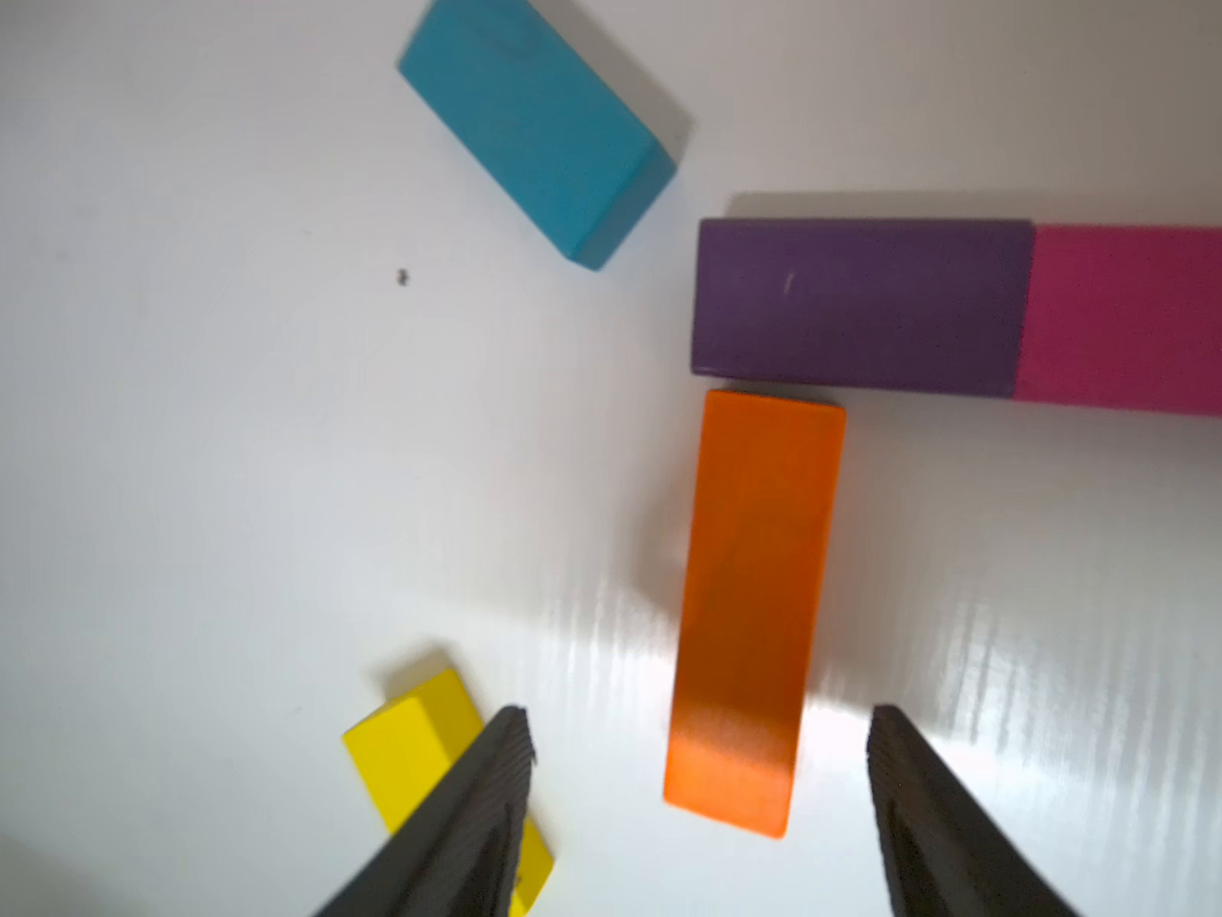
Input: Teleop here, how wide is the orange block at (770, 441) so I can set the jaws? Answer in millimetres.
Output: about 26 mm
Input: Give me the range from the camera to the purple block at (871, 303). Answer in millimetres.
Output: about 93 mm
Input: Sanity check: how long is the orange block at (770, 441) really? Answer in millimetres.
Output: about 84 mm
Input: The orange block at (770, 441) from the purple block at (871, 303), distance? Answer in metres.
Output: about 0.029 m
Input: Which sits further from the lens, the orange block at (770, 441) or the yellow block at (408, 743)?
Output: the yellow block
